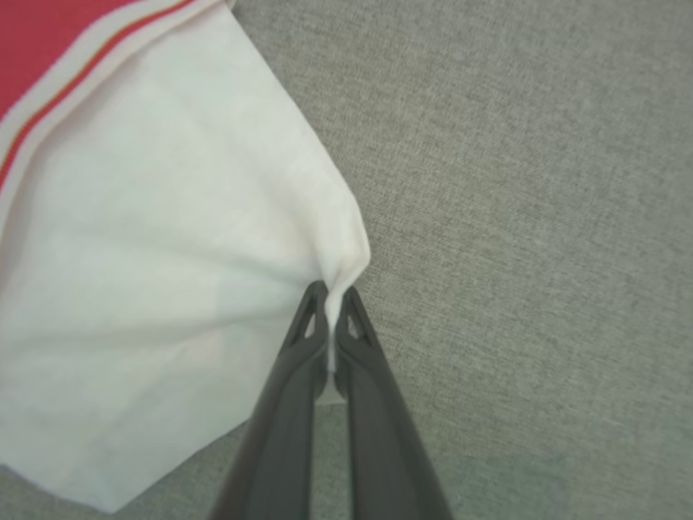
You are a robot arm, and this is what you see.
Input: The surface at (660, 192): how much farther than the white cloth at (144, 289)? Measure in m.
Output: 0.027 m
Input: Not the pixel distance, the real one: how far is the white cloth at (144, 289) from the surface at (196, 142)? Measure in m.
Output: 0.047 m
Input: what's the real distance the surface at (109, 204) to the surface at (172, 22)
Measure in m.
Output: 0.060 m
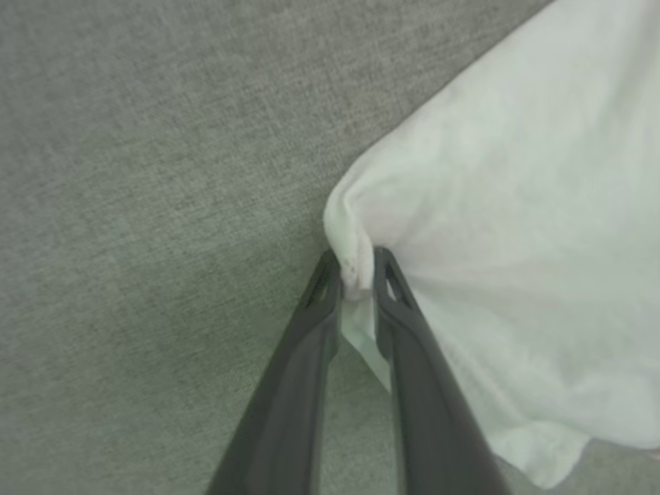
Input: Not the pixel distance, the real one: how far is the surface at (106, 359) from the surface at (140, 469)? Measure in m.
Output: 0.041 m
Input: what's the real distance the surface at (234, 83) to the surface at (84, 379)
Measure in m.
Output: 0.089 m
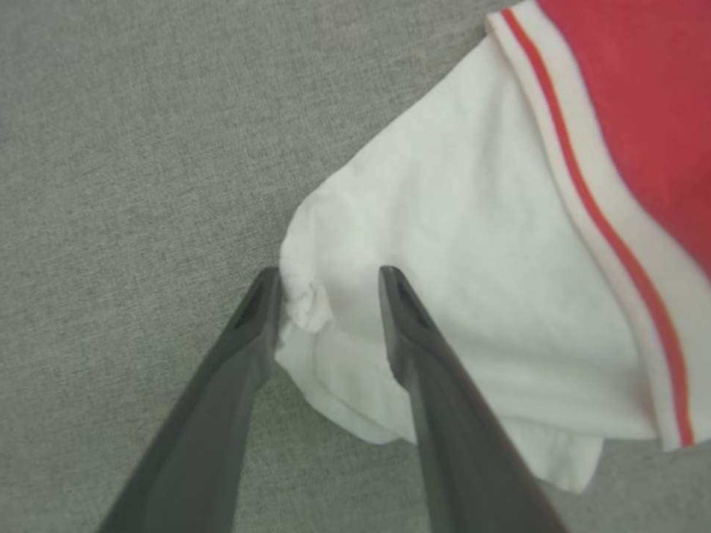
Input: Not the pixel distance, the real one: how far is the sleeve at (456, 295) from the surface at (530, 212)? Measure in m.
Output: 0.035 m
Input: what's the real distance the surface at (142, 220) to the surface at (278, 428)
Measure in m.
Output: 0.086 m
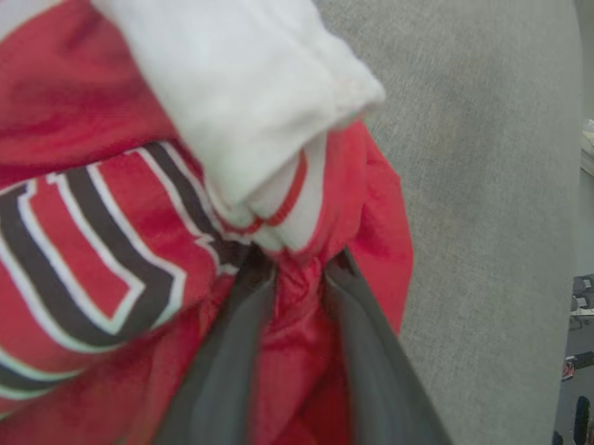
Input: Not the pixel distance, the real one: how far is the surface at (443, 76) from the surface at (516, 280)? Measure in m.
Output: 0.129 m
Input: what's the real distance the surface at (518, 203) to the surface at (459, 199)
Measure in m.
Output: 0.053 m
